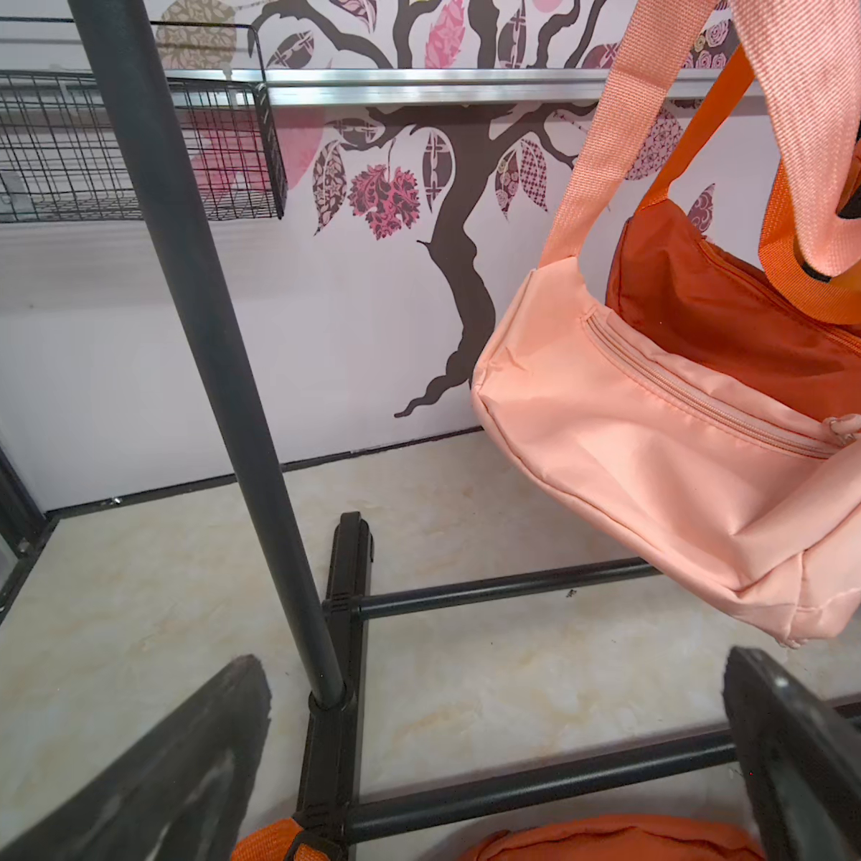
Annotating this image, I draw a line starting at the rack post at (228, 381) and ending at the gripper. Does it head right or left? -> right
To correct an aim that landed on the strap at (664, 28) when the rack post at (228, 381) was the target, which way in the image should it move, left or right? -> left
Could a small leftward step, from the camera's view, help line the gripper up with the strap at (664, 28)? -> no
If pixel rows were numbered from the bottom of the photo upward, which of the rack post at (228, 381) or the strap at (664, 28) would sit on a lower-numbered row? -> the rack post
